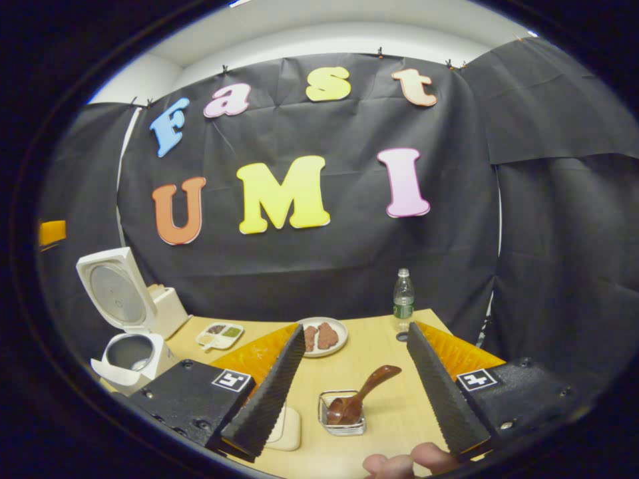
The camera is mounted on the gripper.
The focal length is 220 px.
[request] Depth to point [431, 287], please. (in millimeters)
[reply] 764
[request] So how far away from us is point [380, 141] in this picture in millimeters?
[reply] 761
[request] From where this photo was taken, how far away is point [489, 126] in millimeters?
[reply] 625
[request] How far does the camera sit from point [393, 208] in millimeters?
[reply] 759
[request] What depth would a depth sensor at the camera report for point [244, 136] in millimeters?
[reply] 779
